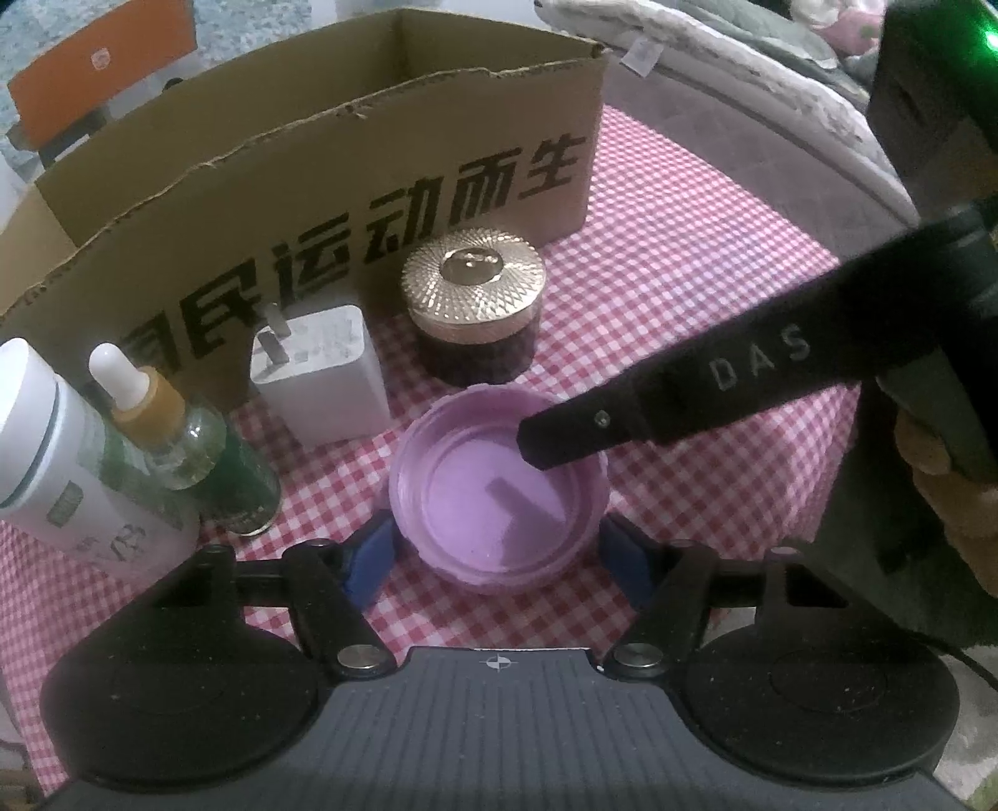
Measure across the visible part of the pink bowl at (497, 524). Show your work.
True size ≈ 6.8 cm
Edges: (431, 408), (565, 569)
Size in the image = √((565 - 431)² + (569 - 408)²) = 209 px
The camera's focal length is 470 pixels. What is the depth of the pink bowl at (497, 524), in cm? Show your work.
Depth = focal length × true size / size in the image = 470 × 6.8 / 209 = 15.3 cm
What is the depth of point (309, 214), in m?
0.144
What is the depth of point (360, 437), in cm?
18.0
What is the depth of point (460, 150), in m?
0.160
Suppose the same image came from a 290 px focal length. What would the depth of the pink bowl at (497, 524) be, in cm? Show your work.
Depth = focal length × true size / size in the image = 290 × 6.8 / 209 = 9.4 cm
